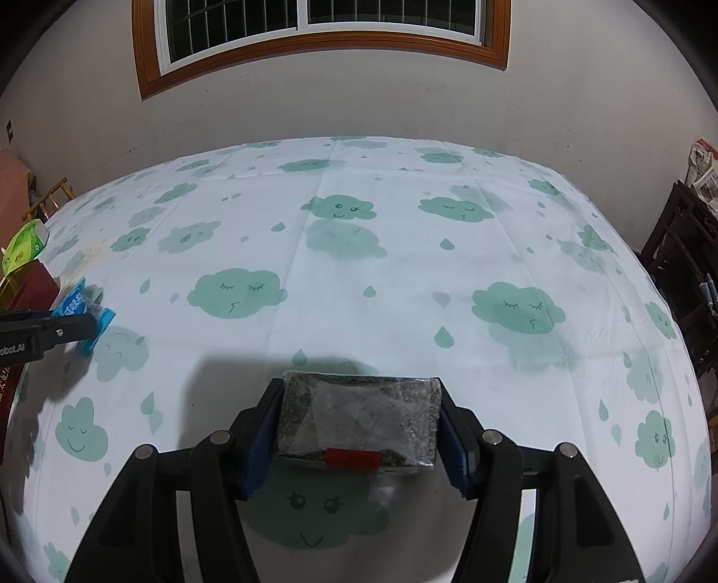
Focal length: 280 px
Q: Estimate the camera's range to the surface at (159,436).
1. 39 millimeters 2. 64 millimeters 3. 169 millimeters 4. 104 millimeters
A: 4
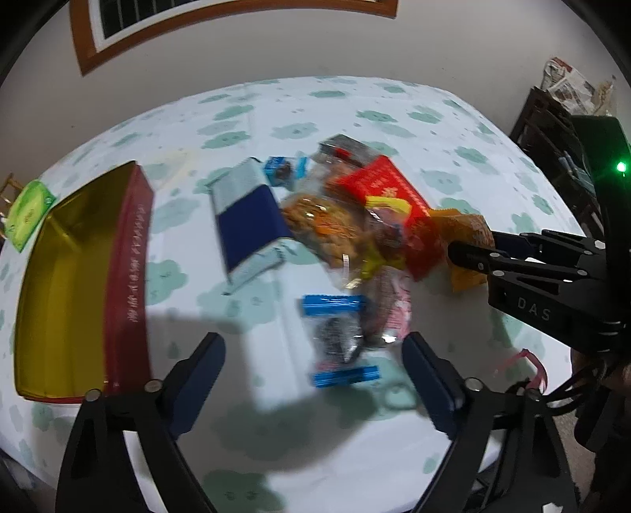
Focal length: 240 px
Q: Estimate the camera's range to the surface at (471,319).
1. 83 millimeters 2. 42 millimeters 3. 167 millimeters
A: 3
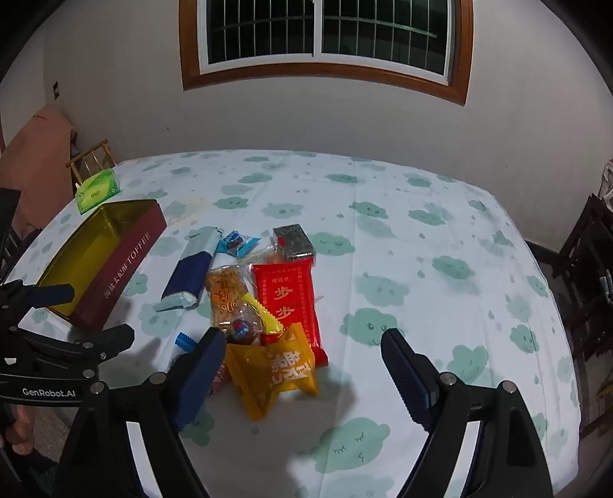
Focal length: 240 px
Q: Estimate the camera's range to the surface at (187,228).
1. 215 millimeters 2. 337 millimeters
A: 2
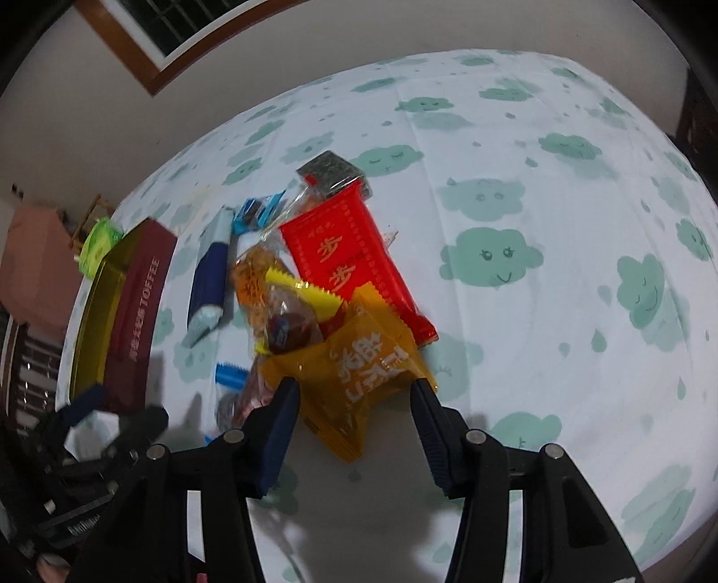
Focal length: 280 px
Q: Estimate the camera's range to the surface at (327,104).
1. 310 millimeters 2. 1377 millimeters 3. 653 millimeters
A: 1
